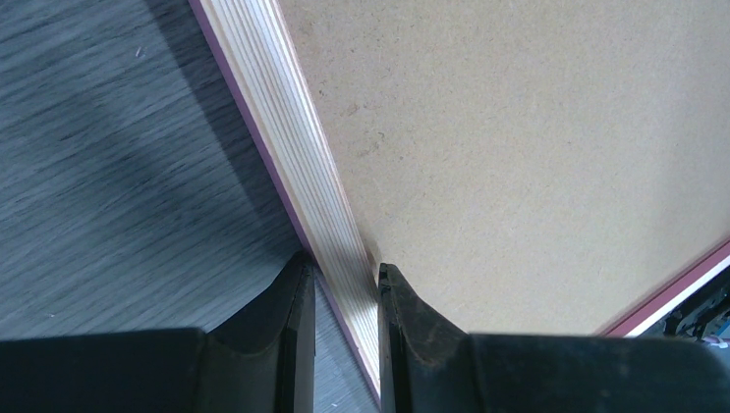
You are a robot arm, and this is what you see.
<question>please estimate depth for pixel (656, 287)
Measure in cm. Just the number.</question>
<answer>32</answer>
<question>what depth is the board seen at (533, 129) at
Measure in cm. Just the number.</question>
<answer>17</answer>
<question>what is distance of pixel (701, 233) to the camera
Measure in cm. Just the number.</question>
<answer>31</answer>
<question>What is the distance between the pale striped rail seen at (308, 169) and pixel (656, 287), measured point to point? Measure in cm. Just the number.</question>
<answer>32</answer>
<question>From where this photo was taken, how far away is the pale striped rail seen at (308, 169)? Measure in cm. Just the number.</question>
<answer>13</answer>
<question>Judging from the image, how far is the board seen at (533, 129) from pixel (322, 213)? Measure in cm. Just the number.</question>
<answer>10</answer>
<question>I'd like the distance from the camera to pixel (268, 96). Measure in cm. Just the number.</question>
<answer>12</answer>
